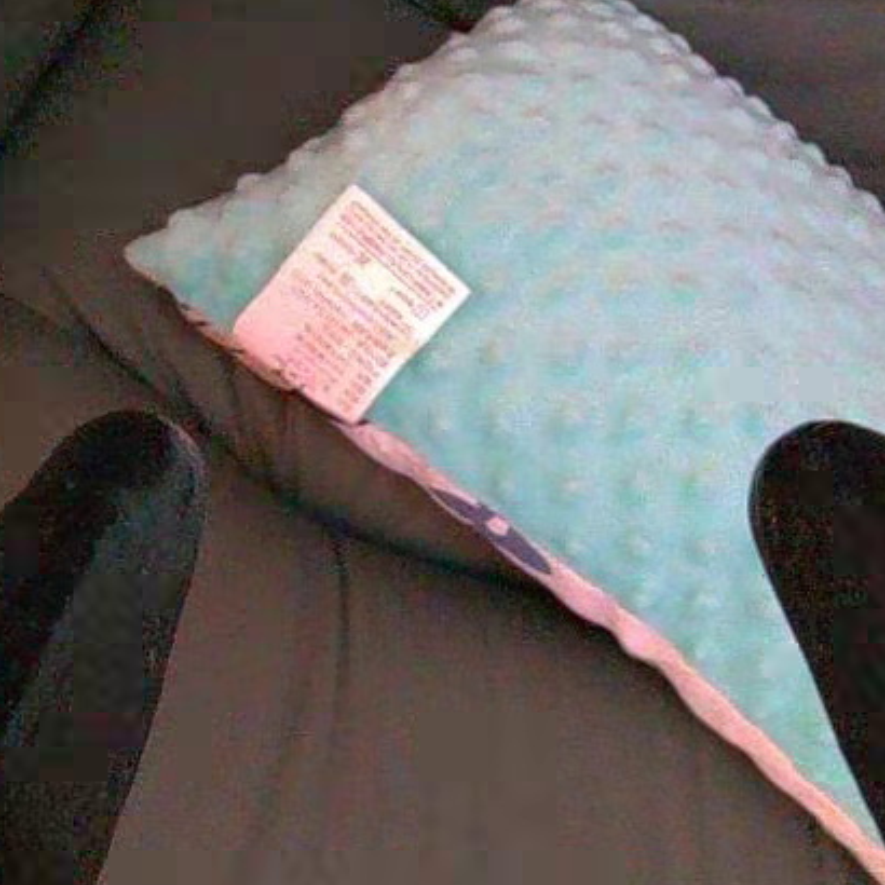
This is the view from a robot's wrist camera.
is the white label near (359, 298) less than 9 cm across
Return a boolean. True
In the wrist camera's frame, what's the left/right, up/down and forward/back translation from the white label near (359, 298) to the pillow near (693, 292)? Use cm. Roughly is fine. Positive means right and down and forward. [10, 0, 1]
